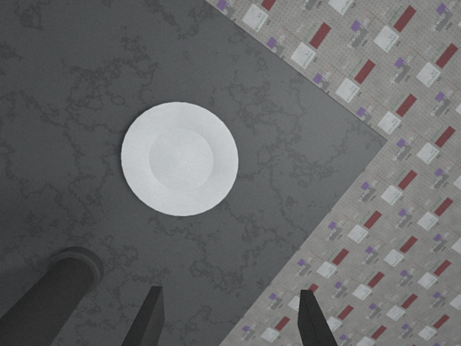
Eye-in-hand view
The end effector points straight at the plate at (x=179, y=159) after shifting 8.7 centimeters left and 1.6 centimeters up.
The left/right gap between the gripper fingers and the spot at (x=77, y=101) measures 23.8 centimeters left.
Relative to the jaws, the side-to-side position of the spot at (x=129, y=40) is 15.1 centimeters left.
